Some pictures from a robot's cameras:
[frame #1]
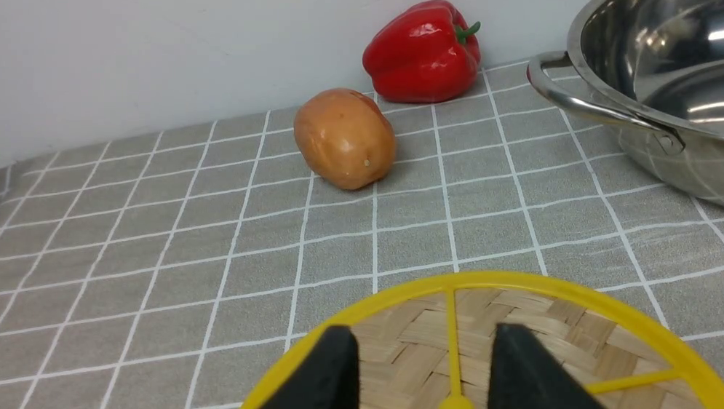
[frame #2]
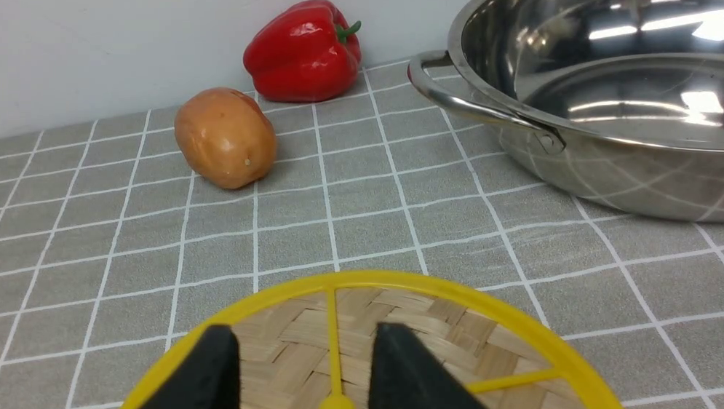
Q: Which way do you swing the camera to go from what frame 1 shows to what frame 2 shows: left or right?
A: right
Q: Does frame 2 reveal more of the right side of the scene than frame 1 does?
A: yes
